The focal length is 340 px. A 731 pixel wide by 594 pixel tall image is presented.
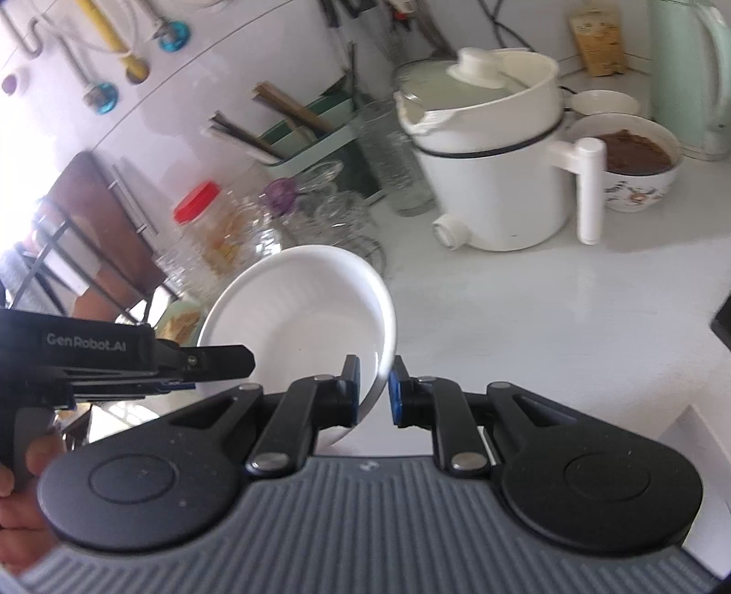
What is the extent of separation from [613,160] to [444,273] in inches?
10.05

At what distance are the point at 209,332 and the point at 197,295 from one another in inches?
13.25

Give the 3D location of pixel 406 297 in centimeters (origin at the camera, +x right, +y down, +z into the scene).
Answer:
(4.3, 2.1, 38.2)

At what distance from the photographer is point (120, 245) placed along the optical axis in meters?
0.480

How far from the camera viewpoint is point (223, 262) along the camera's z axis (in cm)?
47.6

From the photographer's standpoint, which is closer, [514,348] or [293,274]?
[293,274]

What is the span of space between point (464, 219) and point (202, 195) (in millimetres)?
393

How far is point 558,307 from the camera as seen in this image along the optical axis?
0.941 feet

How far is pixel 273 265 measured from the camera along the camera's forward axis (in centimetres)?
17.7

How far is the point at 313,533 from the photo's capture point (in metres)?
0.038

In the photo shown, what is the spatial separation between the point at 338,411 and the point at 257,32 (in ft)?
1.845

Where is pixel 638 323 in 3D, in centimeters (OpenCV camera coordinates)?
(24.6, 4.1, 23.3)

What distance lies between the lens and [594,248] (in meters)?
0.305

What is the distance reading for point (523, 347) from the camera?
0.280 meters

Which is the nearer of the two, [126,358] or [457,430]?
[457,430]

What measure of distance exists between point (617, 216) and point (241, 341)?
0.405m

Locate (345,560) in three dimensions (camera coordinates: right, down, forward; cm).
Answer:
(-0.3, 3.8, 3.3)

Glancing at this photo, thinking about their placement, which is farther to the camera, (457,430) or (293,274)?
(293,274)

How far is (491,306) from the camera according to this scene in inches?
12.75

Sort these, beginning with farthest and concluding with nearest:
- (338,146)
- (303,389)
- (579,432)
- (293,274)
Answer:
(338,146) → (293,274) → (303,389) → (579,432)

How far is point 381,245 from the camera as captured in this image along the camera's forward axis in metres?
0.459

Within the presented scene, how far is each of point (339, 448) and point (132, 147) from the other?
56.6 centimetres

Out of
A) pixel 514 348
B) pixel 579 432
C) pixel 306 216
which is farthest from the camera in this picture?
pixel 306 216
